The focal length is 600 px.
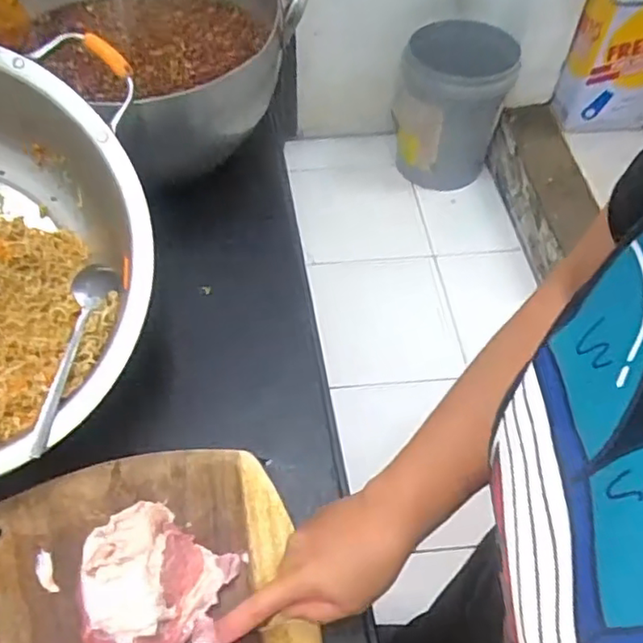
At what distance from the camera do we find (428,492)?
15.69 inches

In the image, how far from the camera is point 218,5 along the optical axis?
2.713 feet

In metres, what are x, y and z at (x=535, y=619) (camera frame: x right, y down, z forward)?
(0.073, 0.102, 0.206)

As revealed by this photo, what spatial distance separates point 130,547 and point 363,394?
943 millimetres

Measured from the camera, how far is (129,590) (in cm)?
43.7

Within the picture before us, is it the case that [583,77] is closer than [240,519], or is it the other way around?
[240,519]

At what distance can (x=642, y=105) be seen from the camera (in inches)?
62.79

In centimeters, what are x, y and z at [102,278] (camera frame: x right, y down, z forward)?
(-20.6, -4.0, 55.9)

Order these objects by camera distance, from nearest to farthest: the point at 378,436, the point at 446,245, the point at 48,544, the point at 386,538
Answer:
the point at 386,538
the point at 48,544
the point at 378,436
the point at 446,245

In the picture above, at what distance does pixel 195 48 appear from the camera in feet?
2.50

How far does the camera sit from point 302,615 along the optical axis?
42.0cm

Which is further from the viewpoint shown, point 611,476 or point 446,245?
point 446,245

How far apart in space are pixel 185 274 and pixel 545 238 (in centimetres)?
115.0

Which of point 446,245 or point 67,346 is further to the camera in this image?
point 446,245

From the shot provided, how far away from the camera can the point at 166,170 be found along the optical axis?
0.70 metres

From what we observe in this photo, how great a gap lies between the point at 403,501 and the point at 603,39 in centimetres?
152.6

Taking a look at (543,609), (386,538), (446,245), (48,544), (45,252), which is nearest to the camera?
(543,609)

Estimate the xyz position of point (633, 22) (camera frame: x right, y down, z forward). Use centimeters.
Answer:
(74.0, -71.0, 150.3)

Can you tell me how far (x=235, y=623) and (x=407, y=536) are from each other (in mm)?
134

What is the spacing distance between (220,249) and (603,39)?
1.30 metres

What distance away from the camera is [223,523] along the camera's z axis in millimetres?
496

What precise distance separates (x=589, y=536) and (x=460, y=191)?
1.76 m

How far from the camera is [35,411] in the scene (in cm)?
49.7
